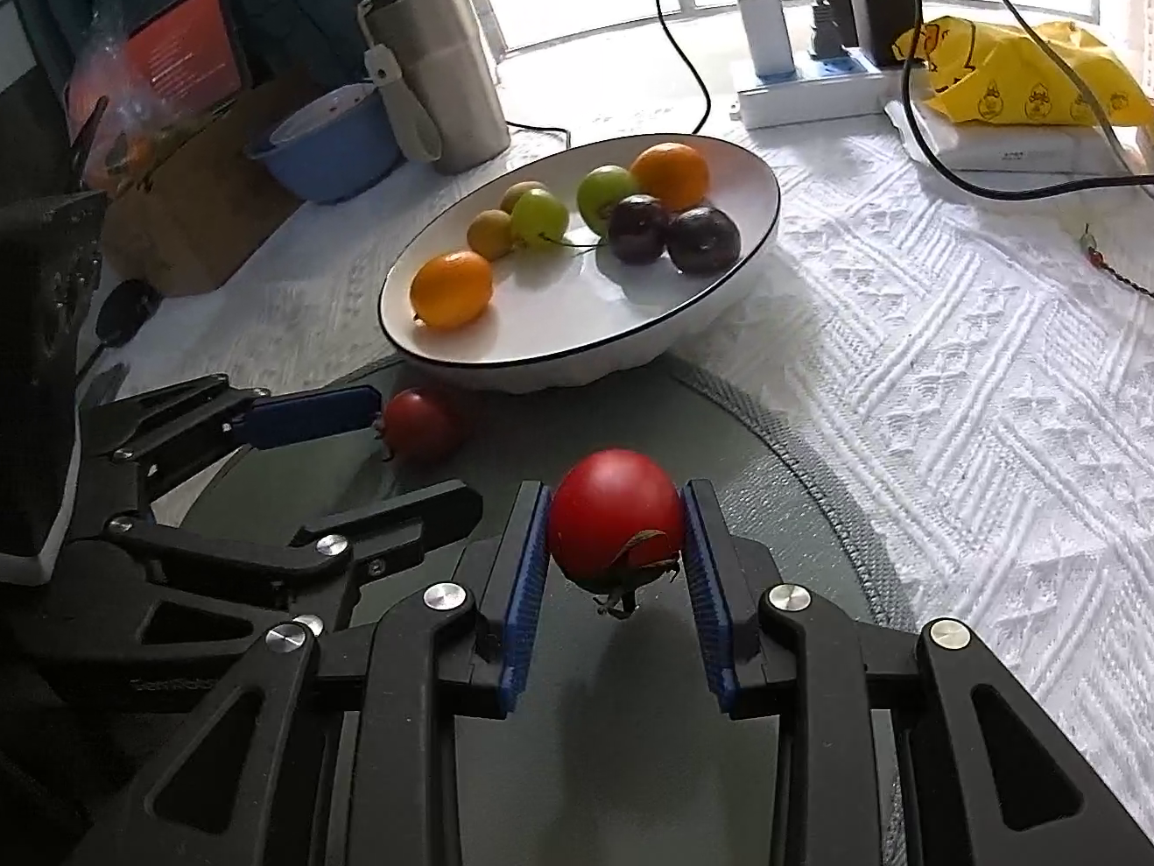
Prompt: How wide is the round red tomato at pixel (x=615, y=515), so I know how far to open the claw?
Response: 3.1 centimetres

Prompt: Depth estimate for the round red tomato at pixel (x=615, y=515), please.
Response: 10.4 centimetres

